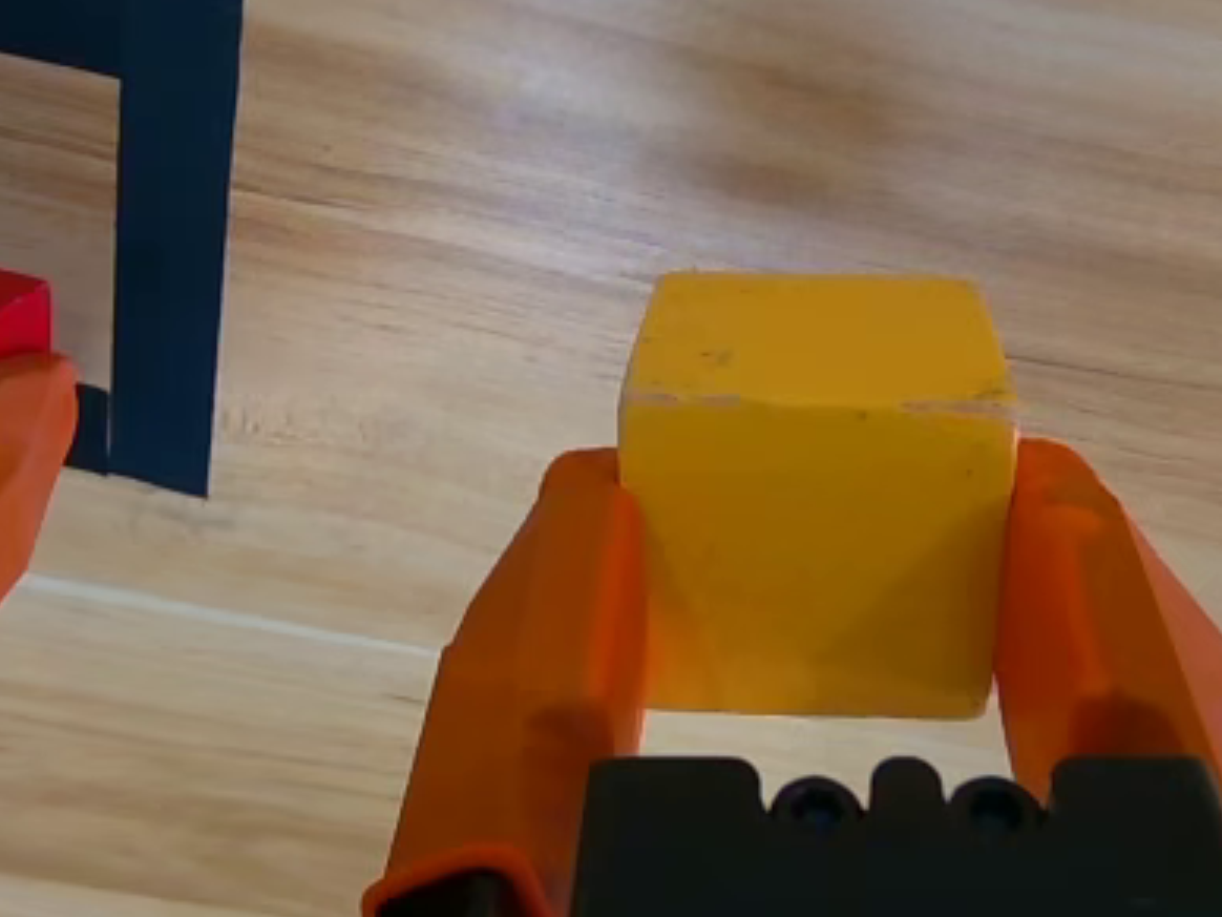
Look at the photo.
Of the black tape @ x=152, y=29 and the yellow cube, the camera is farther from the black tape.
To fit around the yellow cube, the fingers should spread 1.5in.
